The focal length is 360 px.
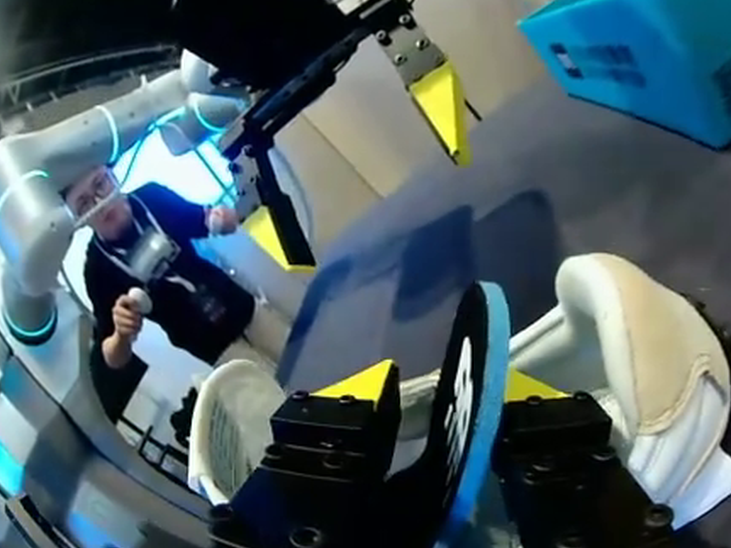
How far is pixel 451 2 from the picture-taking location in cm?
116.6

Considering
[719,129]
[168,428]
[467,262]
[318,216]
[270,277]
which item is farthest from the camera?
[168,428]

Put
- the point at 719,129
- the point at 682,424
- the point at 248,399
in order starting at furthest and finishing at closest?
the point at 719,129
the point at 248,399
the point at 682,424

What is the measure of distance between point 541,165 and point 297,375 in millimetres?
438

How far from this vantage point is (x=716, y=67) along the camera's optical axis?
12.2cm

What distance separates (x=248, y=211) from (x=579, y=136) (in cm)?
37.6

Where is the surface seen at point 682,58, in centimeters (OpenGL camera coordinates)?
(20.8, 14.4, -13.5)

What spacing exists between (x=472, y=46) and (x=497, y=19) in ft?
0.615

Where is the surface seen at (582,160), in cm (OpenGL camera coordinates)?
(22.2, 11.6, -30.7)

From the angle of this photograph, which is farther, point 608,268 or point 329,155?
point 329,155

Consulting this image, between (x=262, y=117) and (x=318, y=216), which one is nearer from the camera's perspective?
(x=262, y=117)

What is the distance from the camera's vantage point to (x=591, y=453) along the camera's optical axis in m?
0.060

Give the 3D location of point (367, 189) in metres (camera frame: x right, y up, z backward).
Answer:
(0.003, 0.481, -2.008)

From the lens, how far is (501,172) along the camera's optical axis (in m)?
0.448

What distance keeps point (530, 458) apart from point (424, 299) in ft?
1.039

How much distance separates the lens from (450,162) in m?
0.657

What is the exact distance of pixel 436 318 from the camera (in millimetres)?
338

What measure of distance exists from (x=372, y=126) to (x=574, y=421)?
5.837ft

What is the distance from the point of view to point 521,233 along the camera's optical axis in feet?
1.041

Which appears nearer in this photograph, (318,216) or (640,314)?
(640,314)

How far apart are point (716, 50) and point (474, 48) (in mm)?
1420

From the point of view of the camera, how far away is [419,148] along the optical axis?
164.4cm

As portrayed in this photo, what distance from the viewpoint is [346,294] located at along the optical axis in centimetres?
58.1
